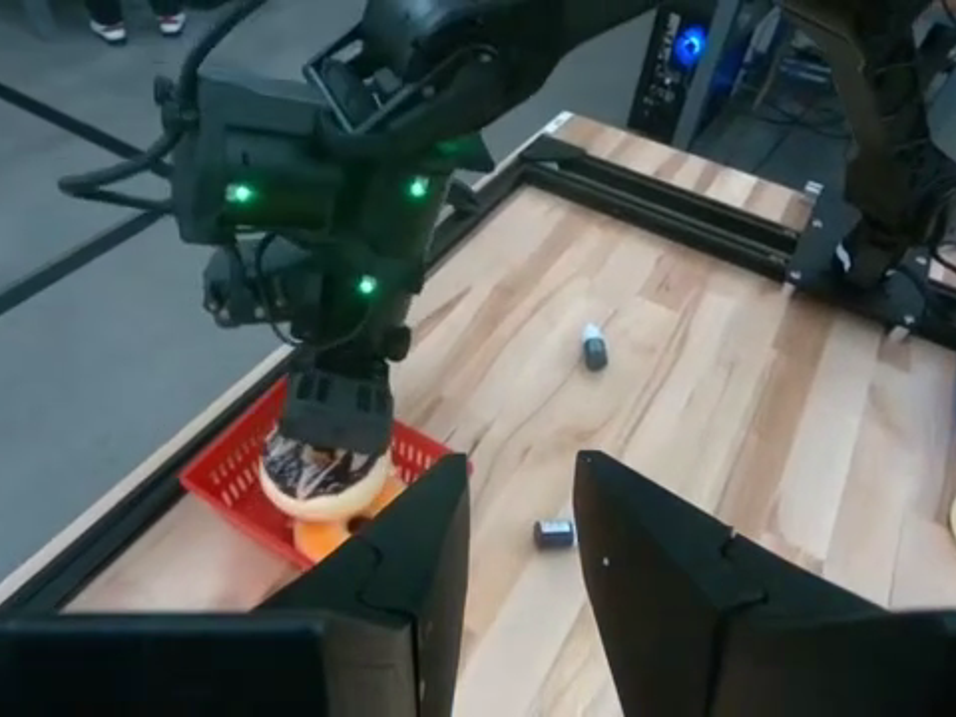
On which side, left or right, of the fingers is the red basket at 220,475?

left

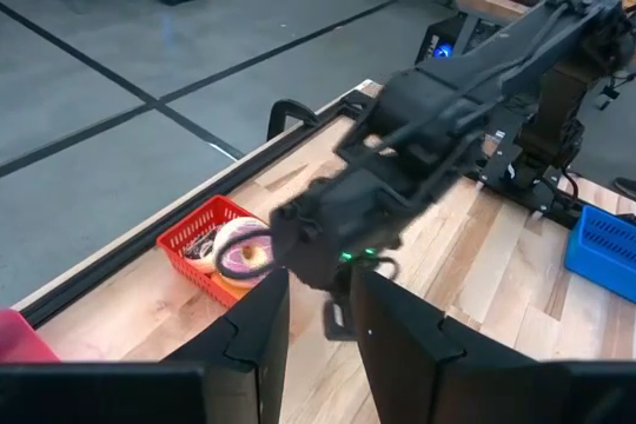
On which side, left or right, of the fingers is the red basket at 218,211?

left

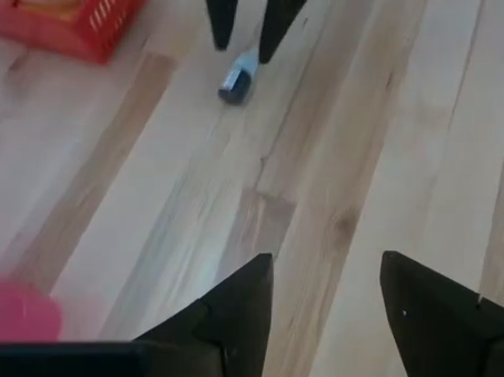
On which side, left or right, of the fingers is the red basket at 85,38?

left

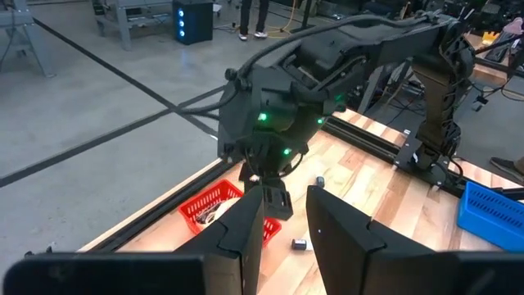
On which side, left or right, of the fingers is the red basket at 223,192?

left

